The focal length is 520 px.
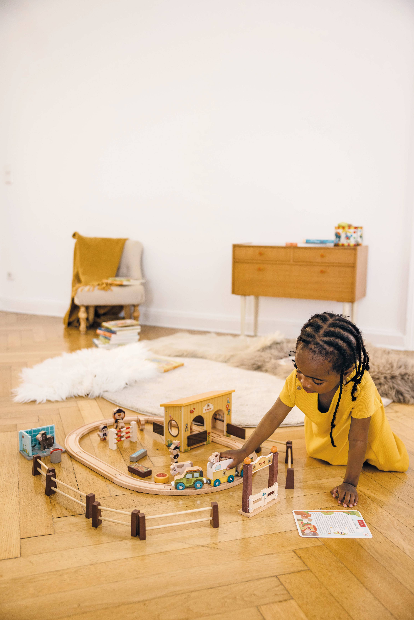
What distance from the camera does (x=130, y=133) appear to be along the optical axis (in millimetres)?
4434

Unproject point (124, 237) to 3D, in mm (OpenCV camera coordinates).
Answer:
(-734, -644, 4586)

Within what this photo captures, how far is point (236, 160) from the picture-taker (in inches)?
160

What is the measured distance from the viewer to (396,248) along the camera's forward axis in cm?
362

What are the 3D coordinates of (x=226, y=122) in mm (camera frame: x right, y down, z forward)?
(152, -1476, 4055)

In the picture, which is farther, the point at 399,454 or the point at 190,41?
the point at 190,41

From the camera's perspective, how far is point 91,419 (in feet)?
7.22

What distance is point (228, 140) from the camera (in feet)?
13.3

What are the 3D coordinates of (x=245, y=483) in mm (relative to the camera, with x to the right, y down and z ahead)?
(108, 481, 1434)

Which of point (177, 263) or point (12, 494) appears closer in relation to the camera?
point (12, 494)

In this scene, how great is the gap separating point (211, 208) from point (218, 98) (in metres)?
0.86

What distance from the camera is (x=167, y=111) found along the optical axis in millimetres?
4273

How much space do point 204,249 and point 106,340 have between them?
1198mm

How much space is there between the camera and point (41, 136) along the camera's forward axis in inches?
190

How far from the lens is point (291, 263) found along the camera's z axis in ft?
11.5

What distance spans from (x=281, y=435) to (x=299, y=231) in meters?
2.17

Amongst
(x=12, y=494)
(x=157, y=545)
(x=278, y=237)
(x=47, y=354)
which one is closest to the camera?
(x=157, y=545)

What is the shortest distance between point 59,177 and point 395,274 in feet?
10.2

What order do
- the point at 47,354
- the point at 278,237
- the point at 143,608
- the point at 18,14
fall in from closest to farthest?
the point at 143,608 < the point at 47,354 < the point at 278,237 < the point at 18,14

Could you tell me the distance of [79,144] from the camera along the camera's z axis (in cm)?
467

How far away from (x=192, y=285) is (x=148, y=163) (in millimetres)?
1105

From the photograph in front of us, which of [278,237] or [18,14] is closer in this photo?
[278,237]

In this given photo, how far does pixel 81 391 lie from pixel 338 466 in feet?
4.21
